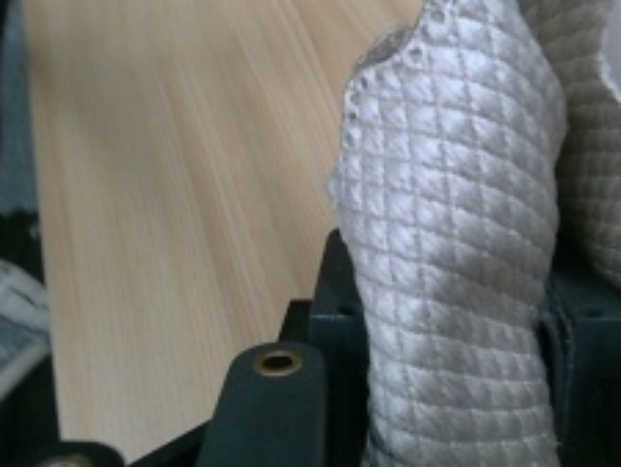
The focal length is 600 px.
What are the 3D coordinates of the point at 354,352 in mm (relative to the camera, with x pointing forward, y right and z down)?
(80, 6, 16)

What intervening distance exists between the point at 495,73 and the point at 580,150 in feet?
0.072

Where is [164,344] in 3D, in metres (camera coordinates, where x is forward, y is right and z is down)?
(0.189, -0.043, 0.034)

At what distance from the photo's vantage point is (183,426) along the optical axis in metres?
0.173

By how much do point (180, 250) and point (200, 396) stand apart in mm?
53

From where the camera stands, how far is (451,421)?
2.80 inches

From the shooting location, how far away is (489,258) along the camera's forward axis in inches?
2.78

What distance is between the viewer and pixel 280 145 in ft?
0.748

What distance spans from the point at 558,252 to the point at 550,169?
1.9 cm

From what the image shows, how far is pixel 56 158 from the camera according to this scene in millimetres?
245

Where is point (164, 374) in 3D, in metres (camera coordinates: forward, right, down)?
(0.183, -0.042, 0.041)

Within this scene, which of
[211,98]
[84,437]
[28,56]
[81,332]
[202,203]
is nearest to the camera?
[84,437]

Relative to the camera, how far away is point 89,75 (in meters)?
0.272

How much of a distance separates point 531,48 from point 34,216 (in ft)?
1.010

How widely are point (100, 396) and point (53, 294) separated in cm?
4.3

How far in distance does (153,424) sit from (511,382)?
0.128 metres

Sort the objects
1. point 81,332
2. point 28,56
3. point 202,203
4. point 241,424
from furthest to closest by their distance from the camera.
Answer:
point 28,56, point 202,203, point 81,332, point 241,424

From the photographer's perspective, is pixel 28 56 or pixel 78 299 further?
pixel 28 56

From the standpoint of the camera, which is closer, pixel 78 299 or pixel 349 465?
pixel 349 465

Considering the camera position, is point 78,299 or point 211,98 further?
point 211,98

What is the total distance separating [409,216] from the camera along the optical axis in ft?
0.234

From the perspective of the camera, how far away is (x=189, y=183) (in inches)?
8.87

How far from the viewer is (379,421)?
7.5 cm
